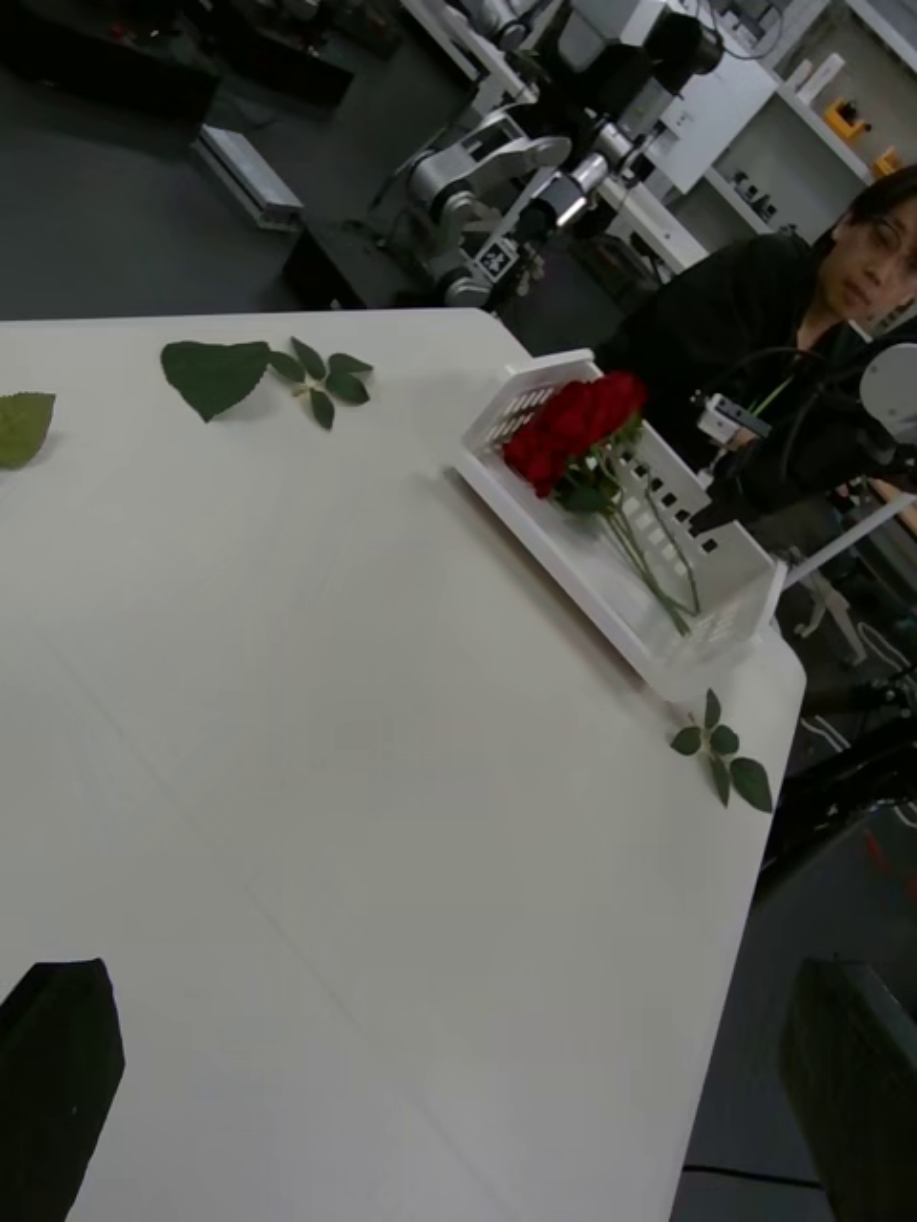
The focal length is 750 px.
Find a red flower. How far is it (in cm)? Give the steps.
Location: (574, 417)
Endpoints: (551, 397), (594, 443)
Apparent size = √((594 − 551)² + (443 − 397)²) = 63 px
Physical size ≈ 6.9 cm
Distance = focal length × physical size / apparent size = 750 × 6.9 / 63 = 82.1 cm
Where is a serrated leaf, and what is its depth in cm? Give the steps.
Location: (209, 379)
Endpoints: (170, 381), (256, 381)
Apparent size = 256 − 170 = 86 px
Physical size ≈ 6.7 cm
Distance = focal length × physical size / apparent size = 750 × 6.7 / 86 = 58.4 cm
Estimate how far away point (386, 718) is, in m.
0.530
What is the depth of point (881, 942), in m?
2.403
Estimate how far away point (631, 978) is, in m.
0.526
